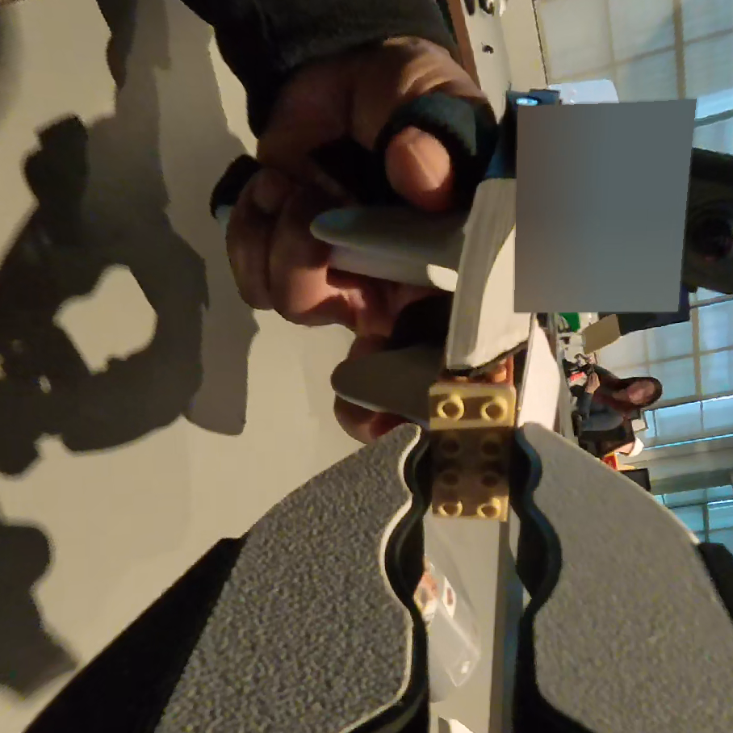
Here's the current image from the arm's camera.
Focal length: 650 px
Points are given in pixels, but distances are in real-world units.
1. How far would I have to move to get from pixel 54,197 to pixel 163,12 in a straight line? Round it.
Estimated: 13 centimetres.
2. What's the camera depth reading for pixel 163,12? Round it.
33 centimetres, roughly.
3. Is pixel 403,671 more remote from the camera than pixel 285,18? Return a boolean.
false
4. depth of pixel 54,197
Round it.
I'd say 24 centimetres.
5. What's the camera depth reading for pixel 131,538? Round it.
Its depth is about 22 centimetres.
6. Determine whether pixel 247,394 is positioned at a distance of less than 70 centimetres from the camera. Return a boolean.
true
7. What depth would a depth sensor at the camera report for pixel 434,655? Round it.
The depth is 36 centimetres.
